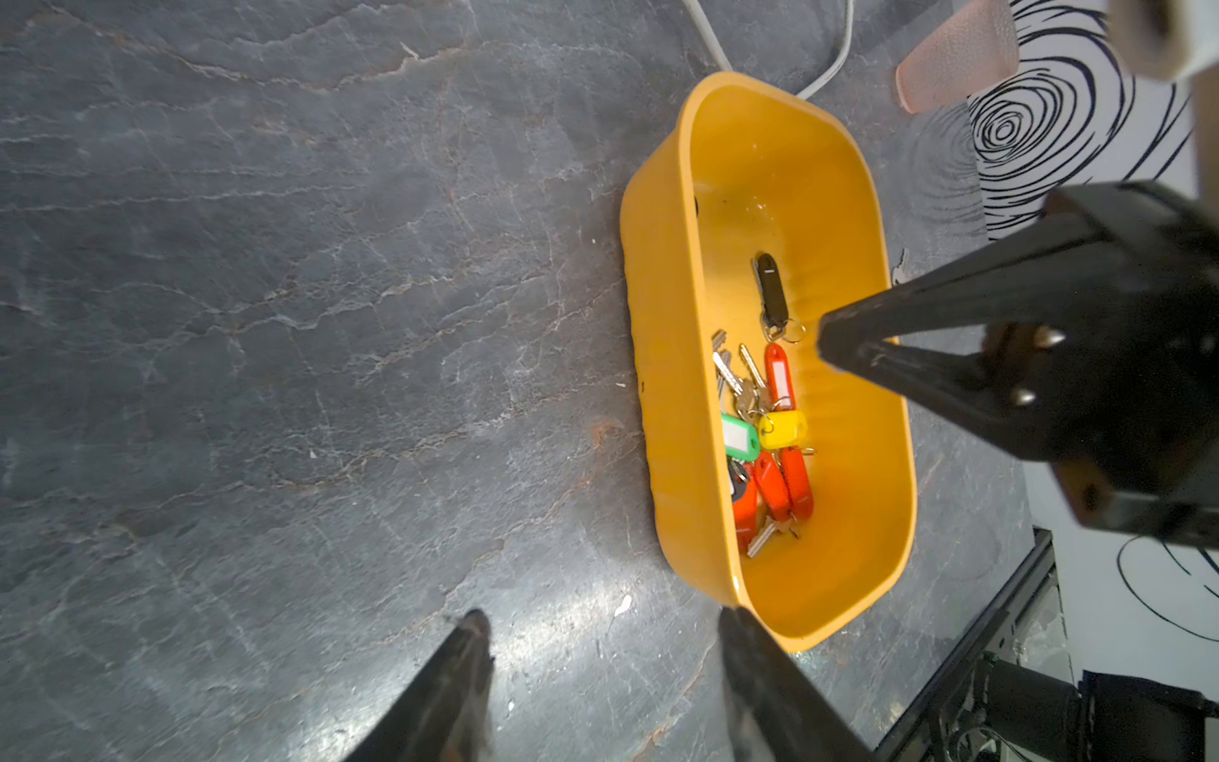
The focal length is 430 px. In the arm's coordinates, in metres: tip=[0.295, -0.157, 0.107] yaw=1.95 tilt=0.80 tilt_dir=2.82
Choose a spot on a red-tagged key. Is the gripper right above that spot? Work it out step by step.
Red-tagged key: at (776, 358)
Spot straight below the gripper: (473, 539)
Gap right in the picture ≈ 0.200 m
Gap up in the picture ≈ 0.087 m
Picture right, in the arm's axes = (cos(yaw), sin(yaw)) = (cos(1.95), sin(1.95)) = (-0.370, 0.929)
Picture up, in the arm's axes = (-sin(yaw), cos(yaw)) = (-0.929, -0.370)
Move = gap right × picture right + gap up × picture up = 0.200 × (-0.370, 0.929) + 0.087 × (-0.929, -0.370) = (-0.155, 0.154) m
Target = tip + move = (0.295, -0.157) + (-0.155, 0.154) = (0.140, -0.003) m
Distance to move = √((-0.155)² + 0.154²) = 0.218 m
Lined up (within 0.02 m)? 0.218 ≥ 0.02, so no
